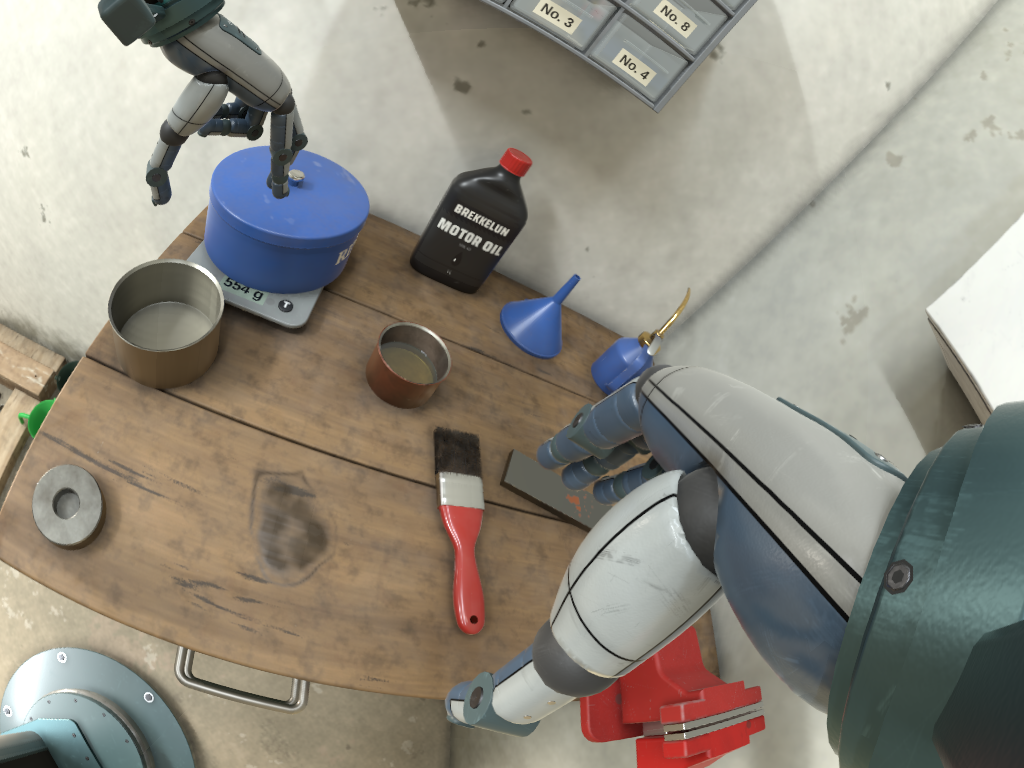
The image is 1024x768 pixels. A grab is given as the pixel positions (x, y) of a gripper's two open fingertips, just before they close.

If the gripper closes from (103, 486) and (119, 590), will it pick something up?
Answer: No

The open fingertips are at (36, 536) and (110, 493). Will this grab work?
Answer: Yes

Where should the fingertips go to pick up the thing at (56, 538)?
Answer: [[37, 545], [104, 475]]

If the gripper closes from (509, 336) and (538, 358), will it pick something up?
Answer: No

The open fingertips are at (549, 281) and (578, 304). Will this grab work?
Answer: Yes

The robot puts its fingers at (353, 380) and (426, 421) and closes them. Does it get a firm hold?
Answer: No

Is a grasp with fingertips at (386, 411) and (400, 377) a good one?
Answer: Yes

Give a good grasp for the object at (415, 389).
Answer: [[361, 365], [431, 406]]

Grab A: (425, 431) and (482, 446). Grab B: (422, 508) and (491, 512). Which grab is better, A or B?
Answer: B

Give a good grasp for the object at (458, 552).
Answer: [[429, 522], [486, 530]]

